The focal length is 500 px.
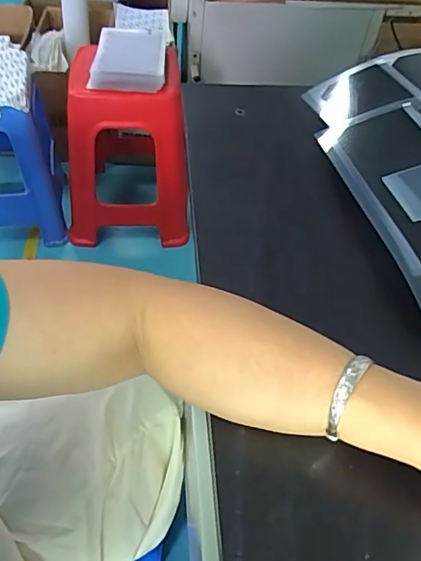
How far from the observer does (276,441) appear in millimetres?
348

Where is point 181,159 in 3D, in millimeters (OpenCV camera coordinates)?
(-73, -298, 1226)

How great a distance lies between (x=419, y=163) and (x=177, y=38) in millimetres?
1268

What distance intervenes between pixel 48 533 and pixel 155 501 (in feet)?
0.339

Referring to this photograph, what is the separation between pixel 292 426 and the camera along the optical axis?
0.335 metres

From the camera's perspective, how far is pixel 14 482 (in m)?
0.445

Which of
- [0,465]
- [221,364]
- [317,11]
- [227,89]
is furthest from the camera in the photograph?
[317,11]

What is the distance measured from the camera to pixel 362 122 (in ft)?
1.842

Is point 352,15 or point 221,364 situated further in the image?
point 352,15

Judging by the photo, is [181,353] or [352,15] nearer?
[181,353]

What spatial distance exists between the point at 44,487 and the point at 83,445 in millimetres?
49

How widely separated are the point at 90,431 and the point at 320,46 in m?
1.206

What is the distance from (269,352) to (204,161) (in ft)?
0.945

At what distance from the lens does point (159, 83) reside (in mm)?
1160

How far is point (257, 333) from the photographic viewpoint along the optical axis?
329 millimetres

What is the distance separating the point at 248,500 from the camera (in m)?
0.321

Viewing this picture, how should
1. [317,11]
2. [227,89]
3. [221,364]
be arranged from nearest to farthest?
[221,364] < [227,89] < [317,11]

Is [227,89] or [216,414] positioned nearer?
[216,414]

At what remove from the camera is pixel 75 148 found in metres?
1.318

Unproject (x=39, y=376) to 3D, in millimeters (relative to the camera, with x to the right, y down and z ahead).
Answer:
(-112, 62, 323)

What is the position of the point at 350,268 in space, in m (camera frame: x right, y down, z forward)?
(0.123, -0.010, 0.449)

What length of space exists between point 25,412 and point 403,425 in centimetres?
33.7

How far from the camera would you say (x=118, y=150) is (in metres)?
1.601
